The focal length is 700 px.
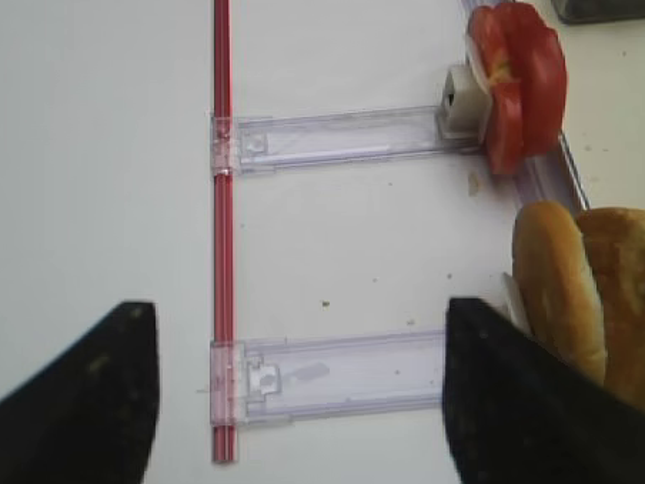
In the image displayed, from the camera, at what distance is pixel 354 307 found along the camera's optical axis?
0.356m

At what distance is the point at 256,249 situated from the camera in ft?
1.224

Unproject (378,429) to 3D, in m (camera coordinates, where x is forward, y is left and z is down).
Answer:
(0.328, -0.025, 0.084)

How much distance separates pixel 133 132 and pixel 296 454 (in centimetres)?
21.1

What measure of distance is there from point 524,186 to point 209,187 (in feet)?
0.573

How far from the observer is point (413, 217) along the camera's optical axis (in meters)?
0.380

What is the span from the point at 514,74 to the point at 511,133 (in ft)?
0.106

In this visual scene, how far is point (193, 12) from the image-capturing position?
0.461m

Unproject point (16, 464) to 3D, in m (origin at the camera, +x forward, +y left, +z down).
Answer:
(0.070, 0.030, 0.022)

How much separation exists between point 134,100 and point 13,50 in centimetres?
9.8

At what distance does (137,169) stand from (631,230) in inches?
10.24

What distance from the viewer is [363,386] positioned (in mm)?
337

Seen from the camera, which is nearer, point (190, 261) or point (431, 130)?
point (190, 261)

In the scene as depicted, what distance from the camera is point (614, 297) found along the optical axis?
282 millimetres

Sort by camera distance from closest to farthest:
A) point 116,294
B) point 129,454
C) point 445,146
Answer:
point 129,454 → point 116,294 → point 445,146

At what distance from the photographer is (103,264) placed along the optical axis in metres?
0.372

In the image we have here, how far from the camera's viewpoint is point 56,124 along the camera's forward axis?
16.45 inches

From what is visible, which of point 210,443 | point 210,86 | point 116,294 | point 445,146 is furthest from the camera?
point 210,86

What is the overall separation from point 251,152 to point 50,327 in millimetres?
144

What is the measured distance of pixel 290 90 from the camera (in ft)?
1.393

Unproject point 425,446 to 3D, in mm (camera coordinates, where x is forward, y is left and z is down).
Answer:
(324, -46, 91)

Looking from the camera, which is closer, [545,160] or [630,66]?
[545,160]

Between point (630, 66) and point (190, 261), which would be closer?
point (190, 261)
